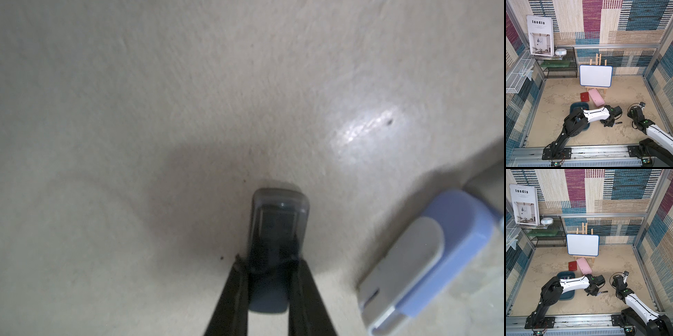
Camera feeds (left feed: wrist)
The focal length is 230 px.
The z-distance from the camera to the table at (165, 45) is 0.059 meters.
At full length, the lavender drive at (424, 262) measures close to 0.058 meters.
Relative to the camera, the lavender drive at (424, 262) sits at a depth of 0.074 meters.
